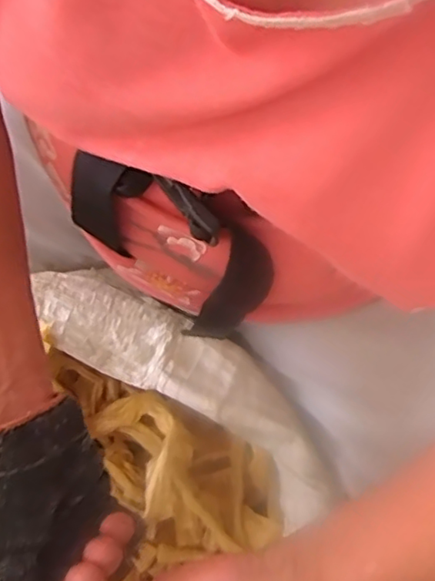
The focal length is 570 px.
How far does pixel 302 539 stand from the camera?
26.8cm

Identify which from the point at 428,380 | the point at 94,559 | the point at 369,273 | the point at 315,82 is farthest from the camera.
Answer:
the point at 428,380

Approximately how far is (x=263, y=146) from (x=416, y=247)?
6.9cm

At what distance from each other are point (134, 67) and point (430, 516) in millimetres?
225

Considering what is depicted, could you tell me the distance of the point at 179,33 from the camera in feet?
0.64

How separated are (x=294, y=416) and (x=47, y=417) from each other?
0.632 feet

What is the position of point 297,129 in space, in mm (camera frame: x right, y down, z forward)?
(28, -54, 198)

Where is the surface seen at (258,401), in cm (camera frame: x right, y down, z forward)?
(3.1, 8.3, 41.4)

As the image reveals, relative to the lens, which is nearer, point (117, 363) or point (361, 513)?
point (361, 513)

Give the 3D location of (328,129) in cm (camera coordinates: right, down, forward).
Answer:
(3.8, -5.3, 19.4)

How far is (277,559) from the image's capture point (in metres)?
0.26

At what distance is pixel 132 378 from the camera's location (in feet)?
1.43

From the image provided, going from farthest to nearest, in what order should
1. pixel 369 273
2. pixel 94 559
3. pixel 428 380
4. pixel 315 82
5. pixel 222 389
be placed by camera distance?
pixel 222 389 → pixel 428 380 → pixel 94 559 → pixel 369 273 → pixel 315 82

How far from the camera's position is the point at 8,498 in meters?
0.25

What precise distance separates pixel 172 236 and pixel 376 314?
0.537 ft

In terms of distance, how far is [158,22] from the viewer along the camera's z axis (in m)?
0.19

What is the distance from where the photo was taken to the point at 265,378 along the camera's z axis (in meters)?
0.43

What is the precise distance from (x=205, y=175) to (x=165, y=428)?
0.27m

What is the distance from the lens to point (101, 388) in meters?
0.52

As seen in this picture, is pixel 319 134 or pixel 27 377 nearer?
pixel 319 134

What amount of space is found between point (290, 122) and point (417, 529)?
189 mm

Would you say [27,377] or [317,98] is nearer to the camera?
[317,98]

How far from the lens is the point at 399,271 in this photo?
225mm
